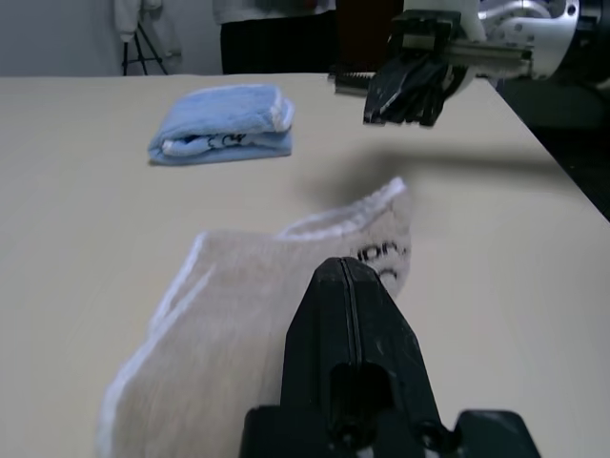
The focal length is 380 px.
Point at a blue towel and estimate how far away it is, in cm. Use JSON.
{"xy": [225, 123], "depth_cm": 39.7}
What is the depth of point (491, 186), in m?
0.357
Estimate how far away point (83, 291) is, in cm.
27.1
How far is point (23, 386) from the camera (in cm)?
21.1
